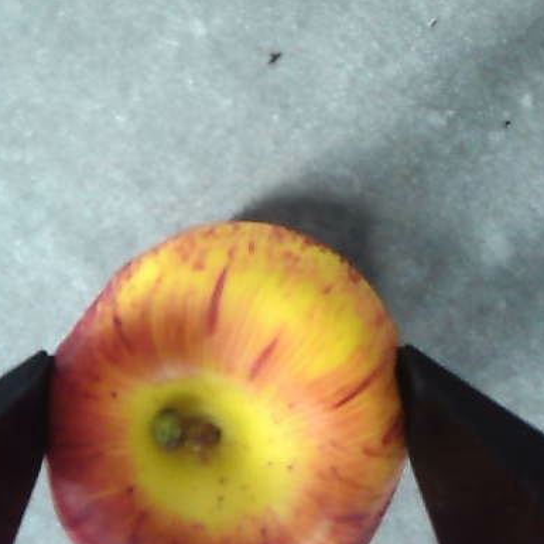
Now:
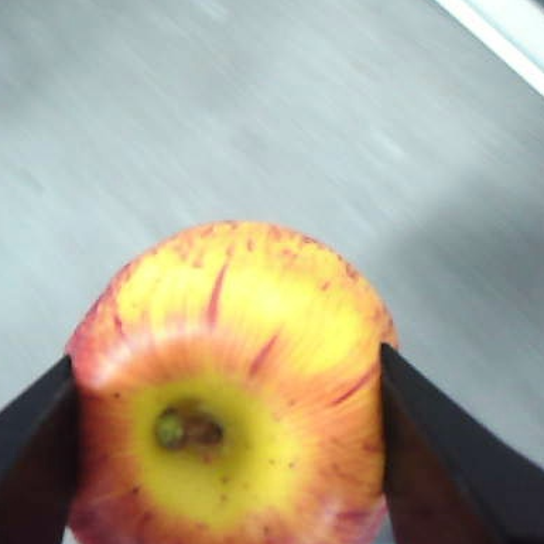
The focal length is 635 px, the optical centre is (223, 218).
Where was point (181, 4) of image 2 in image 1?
out of view
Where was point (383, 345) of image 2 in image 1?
on the gripper
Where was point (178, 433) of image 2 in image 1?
moved
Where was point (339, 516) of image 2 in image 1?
moved
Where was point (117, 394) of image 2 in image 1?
moved
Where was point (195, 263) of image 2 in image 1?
moved
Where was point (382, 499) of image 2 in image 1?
on the gripper
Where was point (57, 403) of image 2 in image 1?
on the gripper
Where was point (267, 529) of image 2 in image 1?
moved
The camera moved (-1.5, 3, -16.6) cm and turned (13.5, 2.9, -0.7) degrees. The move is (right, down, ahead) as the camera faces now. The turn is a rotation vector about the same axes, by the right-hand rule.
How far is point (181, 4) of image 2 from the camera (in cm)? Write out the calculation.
Same point in image 1: out of view, so can't triangulate
Depth ≈ 33.8 cm
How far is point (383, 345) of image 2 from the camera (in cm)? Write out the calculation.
Same point in image 1: it moves with the camera, so can't triangulate
Depth ≈ 10.0 cm
